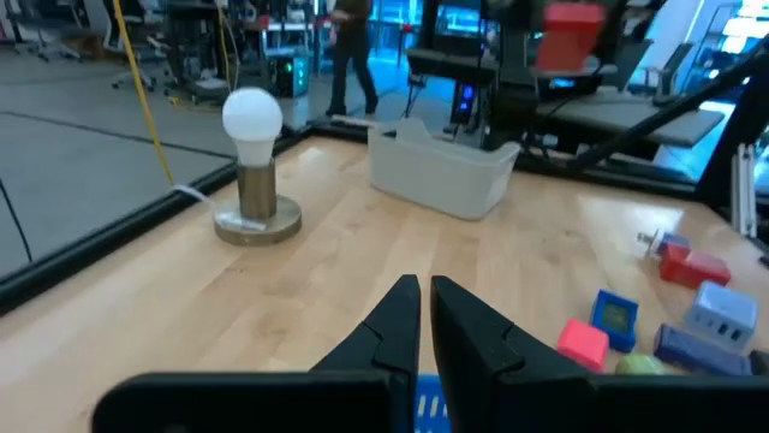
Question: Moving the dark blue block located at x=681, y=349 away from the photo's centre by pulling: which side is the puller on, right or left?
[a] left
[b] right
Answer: [b] right

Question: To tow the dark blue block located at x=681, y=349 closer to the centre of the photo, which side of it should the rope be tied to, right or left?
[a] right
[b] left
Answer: [b] left

